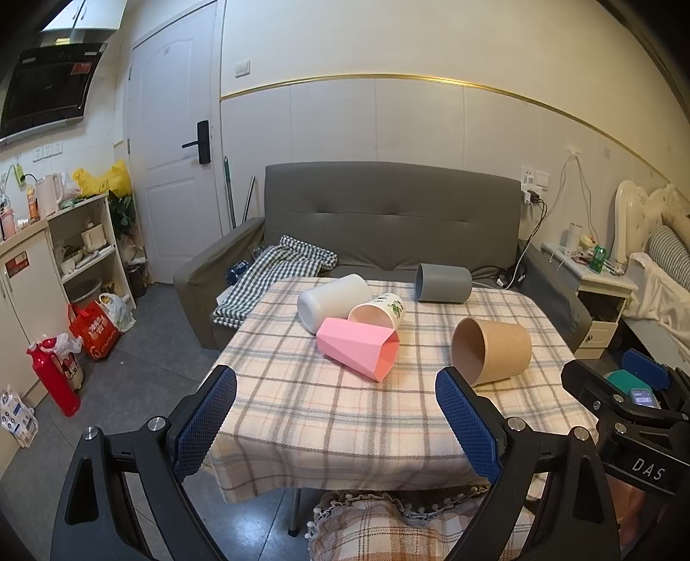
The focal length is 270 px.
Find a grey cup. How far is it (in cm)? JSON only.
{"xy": [444, 283], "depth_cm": 45.8}
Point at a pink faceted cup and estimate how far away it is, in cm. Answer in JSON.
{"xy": [358, 348], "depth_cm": 31.3}
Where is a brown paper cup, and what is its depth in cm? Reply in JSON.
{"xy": [496, 352], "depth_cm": 26.4}
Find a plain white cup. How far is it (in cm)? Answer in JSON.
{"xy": [332, 300], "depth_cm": 39.2}
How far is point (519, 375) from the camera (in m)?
0.306
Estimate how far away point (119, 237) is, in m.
1.372
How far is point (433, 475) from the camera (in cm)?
22.7
